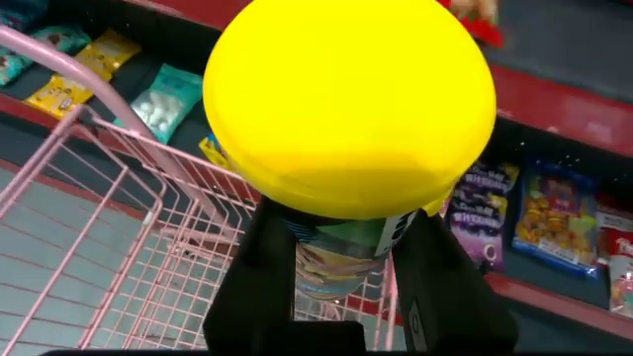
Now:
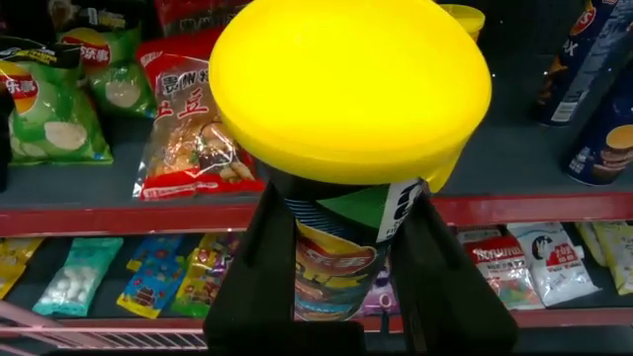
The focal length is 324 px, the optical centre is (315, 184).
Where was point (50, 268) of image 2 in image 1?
[136, 85]
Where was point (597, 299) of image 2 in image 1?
out of view
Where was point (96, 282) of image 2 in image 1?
[179, 117]
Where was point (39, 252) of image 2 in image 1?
[126, 66]
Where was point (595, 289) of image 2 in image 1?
out of view
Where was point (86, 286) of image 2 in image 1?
[169, 117]
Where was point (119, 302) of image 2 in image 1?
[201, 145]
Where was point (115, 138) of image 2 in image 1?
out of view
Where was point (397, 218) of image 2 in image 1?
on the gripper
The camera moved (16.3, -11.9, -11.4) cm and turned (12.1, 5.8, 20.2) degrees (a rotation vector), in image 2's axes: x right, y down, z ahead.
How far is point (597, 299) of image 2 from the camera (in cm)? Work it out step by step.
In image 1: out of view, so can't triangulate
Depth by eye ≈ 74.3 cm
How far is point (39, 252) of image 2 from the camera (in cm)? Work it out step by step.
In image 1: (126, 66)
Lens distortion: small
With the camera's turn undone = (126, 66) rotated by (-12.1, -5.8, -20.2) degrees = (68, 212)
Disparity in y = 212 - 252 = -40 px
Pixels from centre = 212 - 184 = 28 px
Depth = (focal length * move down - pixels from centre * move ahead) / disparity = (324 * (-11.9) - 28 * (-11.4)) / (-40) = (-3855.6 - (-319.2)) / (-40) = -3536.4 / (-40) = 88.4 cm
